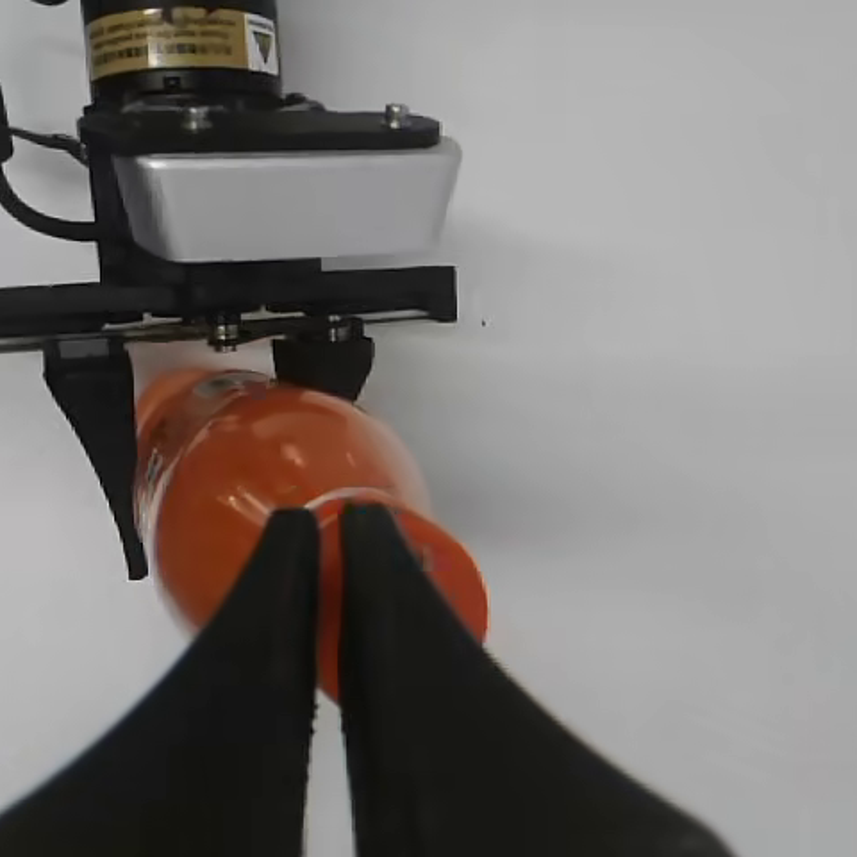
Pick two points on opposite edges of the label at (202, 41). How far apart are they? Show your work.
Real size ≈ 5.1 cm
Edge pixels: (90, 44), (275, 40)
Size in the image = √((275 - 90)² + (44 - 40)²) = 185 px
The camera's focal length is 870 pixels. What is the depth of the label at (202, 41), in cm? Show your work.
Distance from the camera = focal length · real size / size in the image = 870 · 5.1 / 185 = 24.0 cm
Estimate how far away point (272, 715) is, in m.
0.074
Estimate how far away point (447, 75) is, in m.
0.374
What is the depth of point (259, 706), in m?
0.075
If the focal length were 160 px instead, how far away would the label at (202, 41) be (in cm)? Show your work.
Distance from the camera = focal length · real size / size in the image = 160 · 5.1 / 185 = 4.4 cm
